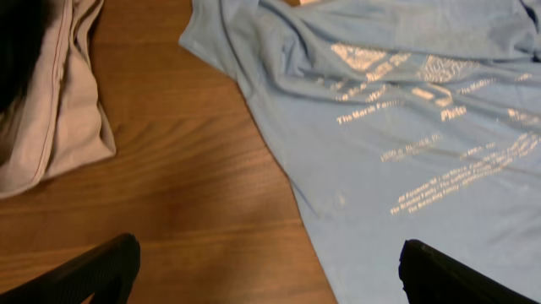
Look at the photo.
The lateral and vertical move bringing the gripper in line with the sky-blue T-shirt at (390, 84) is fourteen centimetres to the right and zero centimetres up.
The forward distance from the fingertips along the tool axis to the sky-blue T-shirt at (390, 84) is twenty-seven centimetres.
